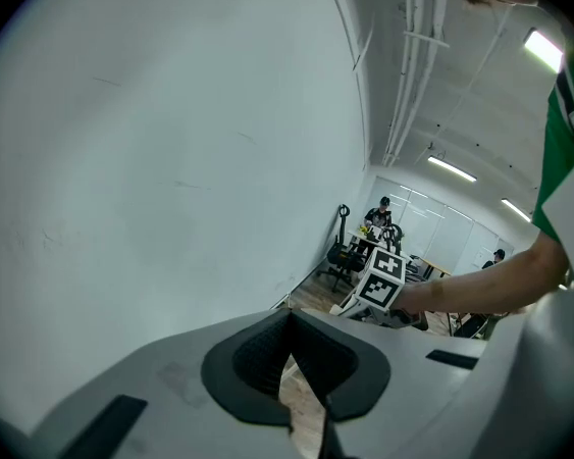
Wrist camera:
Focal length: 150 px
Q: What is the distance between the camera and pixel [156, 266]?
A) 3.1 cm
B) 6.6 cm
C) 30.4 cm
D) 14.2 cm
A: C) 30.4 cm
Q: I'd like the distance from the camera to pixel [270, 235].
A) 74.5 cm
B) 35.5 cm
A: A) 74.5 cm
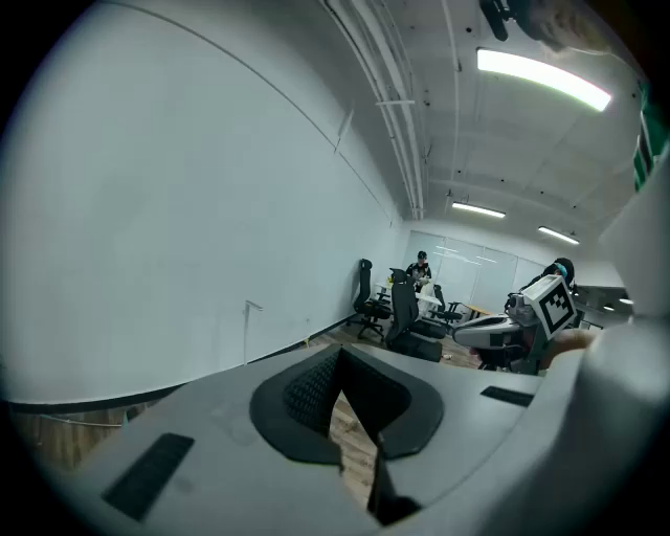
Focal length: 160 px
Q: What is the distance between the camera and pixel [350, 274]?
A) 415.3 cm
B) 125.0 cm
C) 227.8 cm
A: C) 227.8 cm
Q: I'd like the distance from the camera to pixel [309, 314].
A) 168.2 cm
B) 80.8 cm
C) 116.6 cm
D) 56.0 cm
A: A) 168.2 cm
